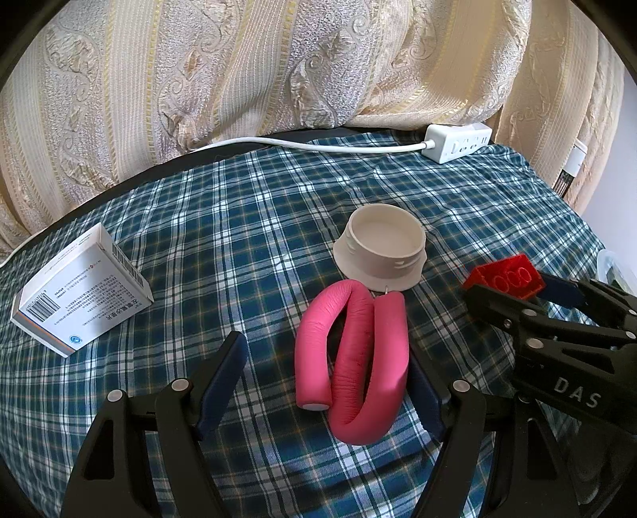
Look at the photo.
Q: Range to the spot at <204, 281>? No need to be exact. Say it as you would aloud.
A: fifteen centimetres
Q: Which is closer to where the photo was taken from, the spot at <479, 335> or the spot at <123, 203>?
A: the spot at <479, 335>
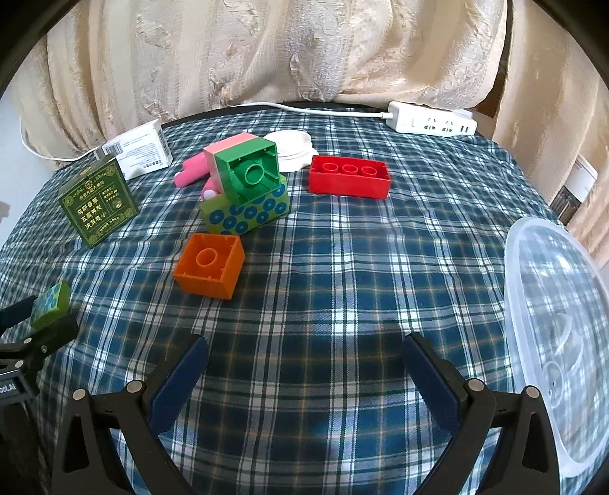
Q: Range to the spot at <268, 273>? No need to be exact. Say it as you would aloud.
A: fourteen centimetres
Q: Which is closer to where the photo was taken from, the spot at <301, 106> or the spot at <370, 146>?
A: the spot at <370, 146>
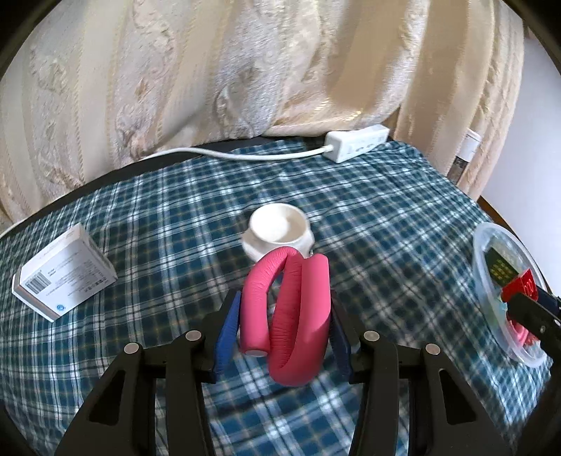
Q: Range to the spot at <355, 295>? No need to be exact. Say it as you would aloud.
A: sixteen centimetres
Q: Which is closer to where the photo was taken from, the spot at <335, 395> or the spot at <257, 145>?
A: the spot at <335, 395>
